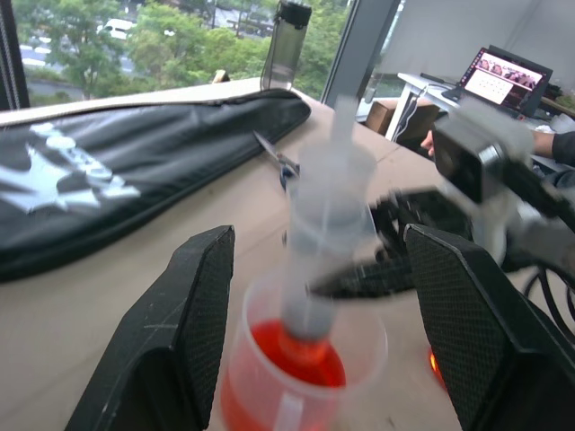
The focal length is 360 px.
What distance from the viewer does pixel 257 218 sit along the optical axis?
1.331ft

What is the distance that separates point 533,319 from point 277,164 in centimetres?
47.7

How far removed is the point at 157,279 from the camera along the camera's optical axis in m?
0.072

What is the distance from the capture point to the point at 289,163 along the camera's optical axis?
51.6 cm

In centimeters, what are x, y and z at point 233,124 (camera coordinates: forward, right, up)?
(52.6, -8.2, 13.8)

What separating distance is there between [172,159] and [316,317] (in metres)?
0.303

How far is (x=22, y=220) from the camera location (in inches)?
12.10

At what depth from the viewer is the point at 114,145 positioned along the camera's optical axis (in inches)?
15.95

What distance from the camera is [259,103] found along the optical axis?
23.47 inches

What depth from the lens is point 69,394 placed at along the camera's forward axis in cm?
21.7

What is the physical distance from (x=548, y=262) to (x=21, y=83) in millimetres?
782

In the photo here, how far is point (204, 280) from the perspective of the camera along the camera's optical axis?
0.238ft

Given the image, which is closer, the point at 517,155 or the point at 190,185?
the point at 517,155

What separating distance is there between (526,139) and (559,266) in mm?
116

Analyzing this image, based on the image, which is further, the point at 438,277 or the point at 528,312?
the point at 438,277

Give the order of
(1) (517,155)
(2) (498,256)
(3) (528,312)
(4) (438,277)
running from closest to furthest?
(3) (528,312) → (4) (438,277) → (1) (517,155) → (2) (498,256)

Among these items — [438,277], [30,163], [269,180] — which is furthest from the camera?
[269,180]

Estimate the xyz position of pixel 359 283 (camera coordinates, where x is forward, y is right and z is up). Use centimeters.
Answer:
(18.1, 3.6, -3.4)

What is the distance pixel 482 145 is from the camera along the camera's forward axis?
0.177 meters

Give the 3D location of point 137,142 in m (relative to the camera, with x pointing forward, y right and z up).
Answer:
(0.421, -0.180, 0.089)

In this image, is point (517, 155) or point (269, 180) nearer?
point (517, 155)

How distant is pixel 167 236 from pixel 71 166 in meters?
0.130
